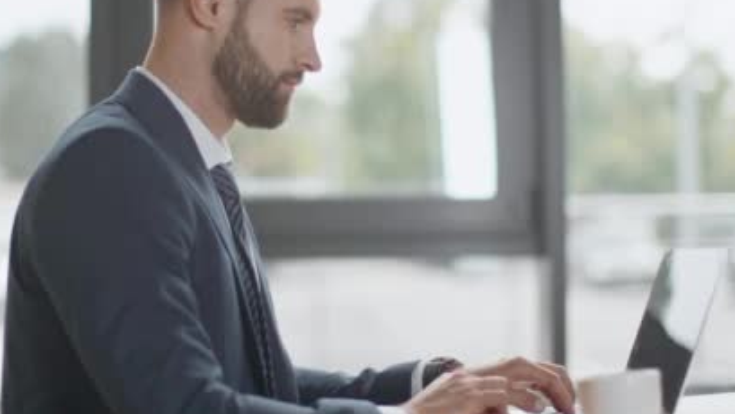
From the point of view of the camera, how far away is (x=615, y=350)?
497 cm

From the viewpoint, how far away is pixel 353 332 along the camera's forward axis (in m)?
3.26

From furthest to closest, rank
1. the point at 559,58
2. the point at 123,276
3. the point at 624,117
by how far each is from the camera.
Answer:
the point at 624,117 > the point at 559,58 > the point at 123,276

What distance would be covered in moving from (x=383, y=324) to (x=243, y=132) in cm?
125

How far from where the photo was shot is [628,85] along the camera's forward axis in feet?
14.3

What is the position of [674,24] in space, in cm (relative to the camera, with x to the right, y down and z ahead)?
(110, -66, 398)

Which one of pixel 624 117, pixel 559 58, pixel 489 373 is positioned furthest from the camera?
pixel 624 117

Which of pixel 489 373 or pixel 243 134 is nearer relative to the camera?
pixel 489 373

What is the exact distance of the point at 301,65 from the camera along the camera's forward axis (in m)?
1.44

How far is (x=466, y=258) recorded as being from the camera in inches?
89.1

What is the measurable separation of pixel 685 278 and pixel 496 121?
3.47 ft

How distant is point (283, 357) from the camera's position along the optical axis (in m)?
1.36

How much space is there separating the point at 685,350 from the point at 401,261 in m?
1.15

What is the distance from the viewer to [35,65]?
8.24 ft

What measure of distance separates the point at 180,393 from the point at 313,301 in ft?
6.67

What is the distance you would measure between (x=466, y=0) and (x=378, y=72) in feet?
0.86

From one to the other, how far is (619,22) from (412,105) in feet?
3.23

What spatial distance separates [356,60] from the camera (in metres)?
2.42

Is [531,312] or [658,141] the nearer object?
[531,312]

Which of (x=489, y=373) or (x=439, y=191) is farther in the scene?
(x=439, y=191)

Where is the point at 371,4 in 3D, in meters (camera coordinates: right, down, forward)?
(0.01, -0.43, 2.35)

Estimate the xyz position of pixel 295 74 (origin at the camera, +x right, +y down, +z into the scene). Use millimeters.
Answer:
(-93, -170, 1437)

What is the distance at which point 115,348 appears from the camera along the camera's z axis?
1063 millimetres
